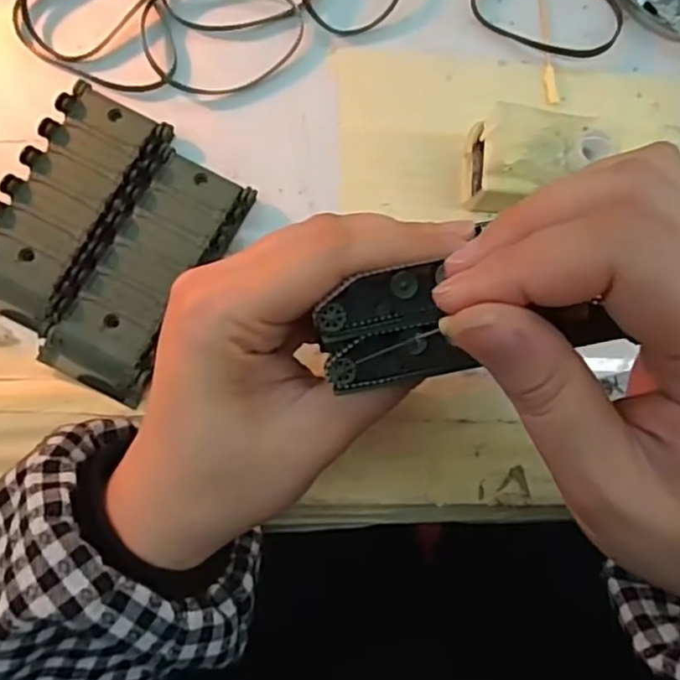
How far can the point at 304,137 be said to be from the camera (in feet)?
0.944

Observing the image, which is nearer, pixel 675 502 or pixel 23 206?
pixel 675 502

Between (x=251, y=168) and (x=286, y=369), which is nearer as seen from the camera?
(x=286, y=369)

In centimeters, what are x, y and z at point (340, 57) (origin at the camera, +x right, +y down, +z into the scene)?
(0.0, -12.6, 28.8)

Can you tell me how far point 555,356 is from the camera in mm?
148

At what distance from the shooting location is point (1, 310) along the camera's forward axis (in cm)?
27.5

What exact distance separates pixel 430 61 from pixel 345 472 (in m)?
0.184

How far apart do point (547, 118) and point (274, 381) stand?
0.498 feet

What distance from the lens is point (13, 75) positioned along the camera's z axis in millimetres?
279

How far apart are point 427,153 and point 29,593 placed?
0.701ft

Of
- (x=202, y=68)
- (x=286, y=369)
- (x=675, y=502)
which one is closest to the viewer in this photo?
(x=675, y=502)

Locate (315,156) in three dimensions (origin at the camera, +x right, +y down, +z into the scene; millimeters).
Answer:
(-10, -80, 286)

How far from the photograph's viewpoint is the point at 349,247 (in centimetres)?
18.6

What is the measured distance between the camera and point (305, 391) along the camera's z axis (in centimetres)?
20.6

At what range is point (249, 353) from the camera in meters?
0.194

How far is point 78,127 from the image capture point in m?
0.272

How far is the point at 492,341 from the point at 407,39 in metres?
0.199

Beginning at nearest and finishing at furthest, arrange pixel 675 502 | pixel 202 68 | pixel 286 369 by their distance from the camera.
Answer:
pixel 675 502
pixel 286 369
pixel 202 68

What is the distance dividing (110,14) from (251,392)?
192 mm

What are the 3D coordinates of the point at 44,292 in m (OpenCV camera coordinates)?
(-0.115, -0.019, 0.268)

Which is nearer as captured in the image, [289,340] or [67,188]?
[289,340]

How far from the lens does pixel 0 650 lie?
8.08 inches
